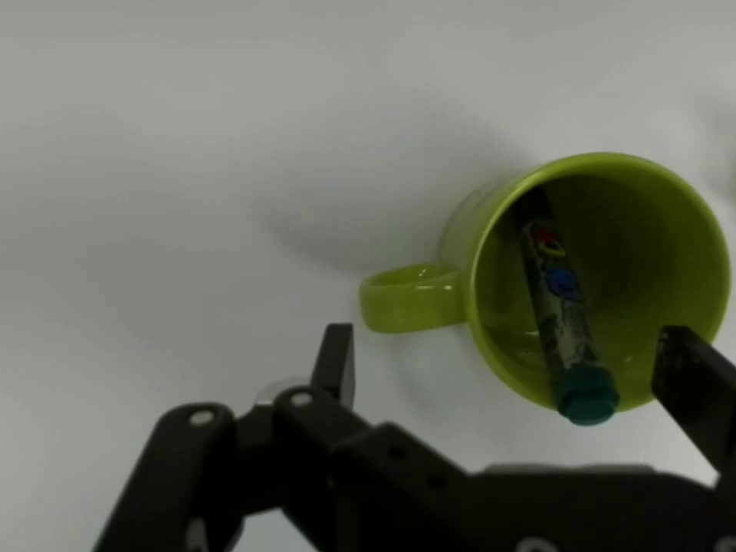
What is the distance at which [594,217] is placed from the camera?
0.786ft

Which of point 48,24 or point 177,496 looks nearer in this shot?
point 177,496

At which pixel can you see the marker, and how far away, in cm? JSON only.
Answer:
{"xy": [560, 306], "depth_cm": 18.5}

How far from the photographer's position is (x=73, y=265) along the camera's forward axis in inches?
10.72

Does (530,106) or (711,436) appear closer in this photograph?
(711,436)

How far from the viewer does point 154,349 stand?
277 millimetres

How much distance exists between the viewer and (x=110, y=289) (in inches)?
10.76

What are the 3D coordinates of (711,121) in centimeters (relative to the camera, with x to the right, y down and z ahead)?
(16.0, -7.2, 25.4)

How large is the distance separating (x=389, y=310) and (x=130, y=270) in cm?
14.5

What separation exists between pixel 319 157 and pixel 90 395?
16.0 centimetres

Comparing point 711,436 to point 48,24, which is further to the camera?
point 48,24

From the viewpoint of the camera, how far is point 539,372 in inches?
7.56

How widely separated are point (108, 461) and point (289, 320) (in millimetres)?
115

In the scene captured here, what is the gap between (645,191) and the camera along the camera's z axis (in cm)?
18.7

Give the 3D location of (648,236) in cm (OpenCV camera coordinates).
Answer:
(10.6, -1.5, 20.7)

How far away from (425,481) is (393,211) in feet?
0.623

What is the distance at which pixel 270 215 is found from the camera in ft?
0.873

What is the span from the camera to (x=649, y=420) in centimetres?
27.4
